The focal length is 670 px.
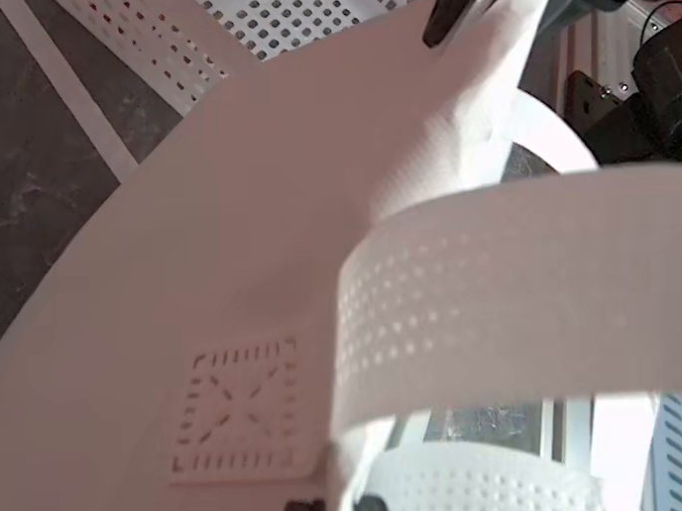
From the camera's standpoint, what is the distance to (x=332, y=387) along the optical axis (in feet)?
0.335

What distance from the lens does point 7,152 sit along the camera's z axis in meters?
0.328

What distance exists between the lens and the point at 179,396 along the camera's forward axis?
13.7cm

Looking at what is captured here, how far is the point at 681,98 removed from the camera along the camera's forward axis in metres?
0.448

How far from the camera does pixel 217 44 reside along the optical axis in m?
0.285

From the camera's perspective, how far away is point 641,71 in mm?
476

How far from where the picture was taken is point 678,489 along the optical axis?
46.4 centimetres

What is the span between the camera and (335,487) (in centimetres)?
8.9

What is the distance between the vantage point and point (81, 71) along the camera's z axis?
365 mm
